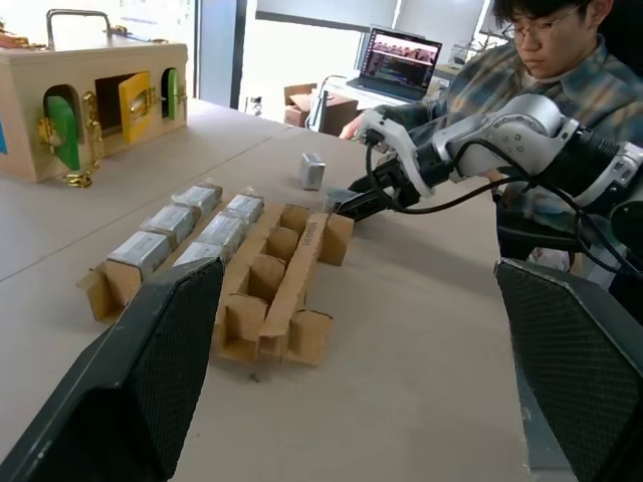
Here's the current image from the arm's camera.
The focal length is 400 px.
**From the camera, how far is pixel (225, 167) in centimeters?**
55.3 cm

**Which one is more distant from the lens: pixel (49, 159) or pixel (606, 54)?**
pixel (606, 54)

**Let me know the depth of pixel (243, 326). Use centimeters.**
26.4 cm

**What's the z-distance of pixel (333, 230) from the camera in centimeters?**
37.5 cm

